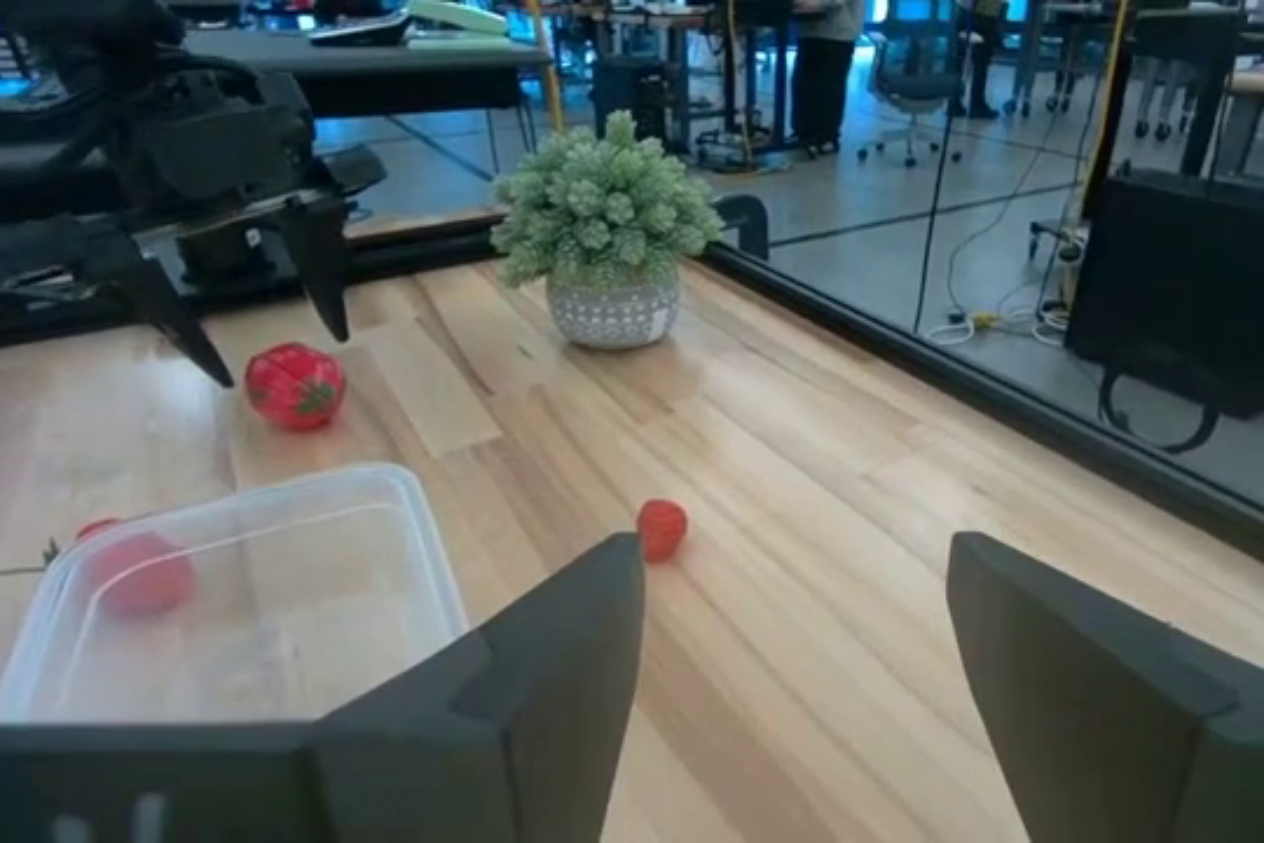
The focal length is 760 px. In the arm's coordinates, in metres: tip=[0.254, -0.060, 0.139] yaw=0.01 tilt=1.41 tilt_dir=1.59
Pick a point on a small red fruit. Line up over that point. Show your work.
Small red fruit: pixel (141, 588)
Where the gripper would land: below the image
Offset right in the image ≈ -0.240 m
Offset up in the image ≈ 0.127 m
Image right, in the arm's axes = (cos(yaw), sin(yaw)) = (cos(0.01), sin(0.01)) = (1.000, 0.010)
Image up, in the arm's axes = (-sin(yaw), cos(yaw)) = (-0.010, 1.000)
Move = offset right × image right + offset up × image up = -0.240 × (1.000, 0.010) + 0.127 × (-0.010, 1.000) = (-0.241, 0.125) m
Goal = tip + move = (0.254, -0.060) + (-0.241, 0.125) = (0.013, 0.065) m
Distance to move = √((-0.241)² + 0.125²) = 0.271 m
Lined up already (within 0.02 m)? 0.271 ≥ 0.02, so no
